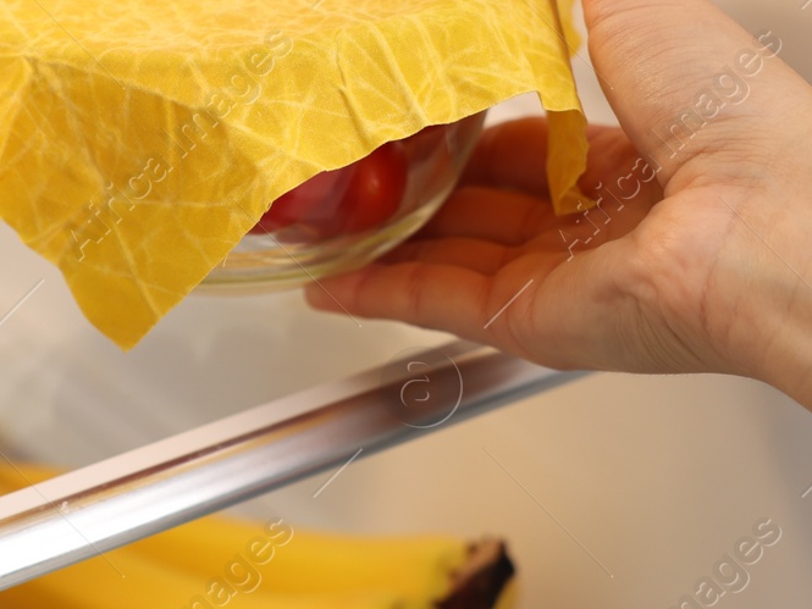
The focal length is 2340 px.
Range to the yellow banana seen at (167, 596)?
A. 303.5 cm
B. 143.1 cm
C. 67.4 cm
C
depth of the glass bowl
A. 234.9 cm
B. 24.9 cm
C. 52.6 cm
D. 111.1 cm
C
